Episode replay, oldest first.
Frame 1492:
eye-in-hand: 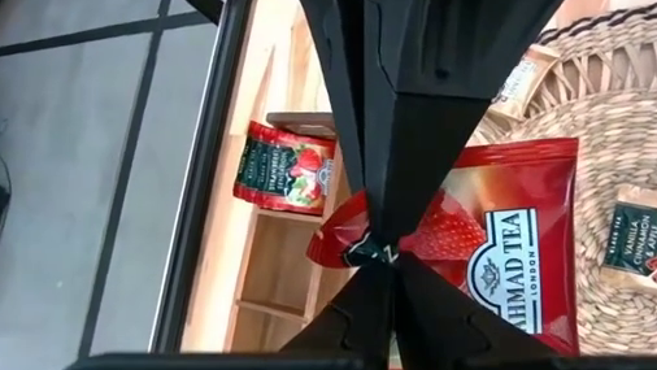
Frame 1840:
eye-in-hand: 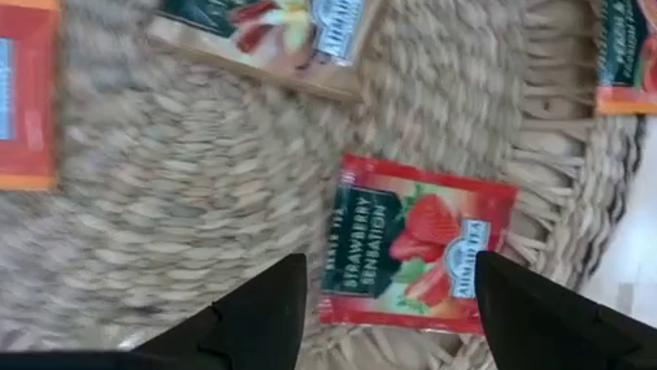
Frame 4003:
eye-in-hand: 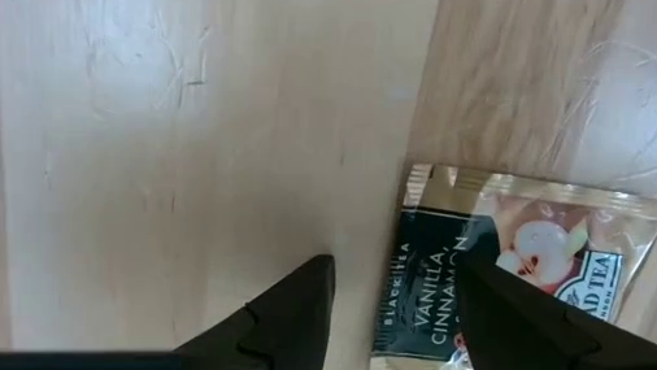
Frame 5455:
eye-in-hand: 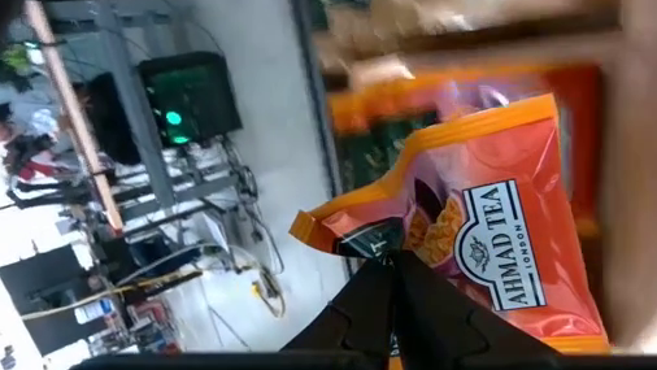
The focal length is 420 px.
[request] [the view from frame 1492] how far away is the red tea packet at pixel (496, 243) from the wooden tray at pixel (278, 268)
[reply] 28.7 cm
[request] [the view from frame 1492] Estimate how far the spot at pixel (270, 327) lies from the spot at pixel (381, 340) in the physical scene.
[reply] 32.9 cm
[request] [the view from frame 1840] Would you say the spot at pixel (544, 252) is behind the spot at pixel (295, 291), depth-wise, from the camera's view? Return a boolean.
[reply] true
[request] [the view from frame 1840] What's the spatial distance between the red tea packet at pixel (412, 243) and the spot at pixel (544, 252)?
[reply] 6.3 cm
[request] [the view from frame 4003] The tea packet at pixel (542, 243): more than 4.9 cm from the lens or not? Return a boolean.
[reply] true
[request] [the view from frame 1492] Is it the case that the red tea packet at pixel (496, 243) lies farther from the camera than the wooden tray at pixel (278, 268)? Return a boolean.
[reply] false
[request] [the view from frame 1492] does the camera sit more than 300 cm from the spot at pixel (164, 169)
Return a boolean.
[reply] false
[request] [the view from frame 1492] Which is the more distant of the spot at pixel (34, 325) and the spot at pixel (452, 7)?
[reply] the spot at pixel (34, 325)
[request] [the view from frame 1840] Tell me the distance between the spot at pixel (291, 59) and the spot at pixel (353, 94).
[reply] 2.6 cm
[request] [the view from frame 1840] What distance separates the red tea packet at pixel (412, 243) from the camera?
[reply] 16.4 cm
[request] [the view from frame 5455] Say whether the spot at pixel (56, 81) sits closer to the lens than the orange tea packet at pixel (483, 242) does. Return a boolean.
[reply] false
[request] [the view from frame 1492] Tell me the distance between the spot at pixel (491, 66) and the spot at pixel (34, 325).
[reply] 246.1 cm
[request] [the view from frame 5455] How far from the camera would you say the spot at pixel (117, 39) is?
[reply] 239.1 cm
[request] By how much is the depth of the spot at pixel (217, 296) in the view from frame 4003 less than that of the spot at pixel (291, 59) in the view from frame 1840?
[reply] 5.2 cm
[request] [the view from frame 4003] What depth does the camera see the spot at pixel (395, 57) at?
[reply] 8.6 cm
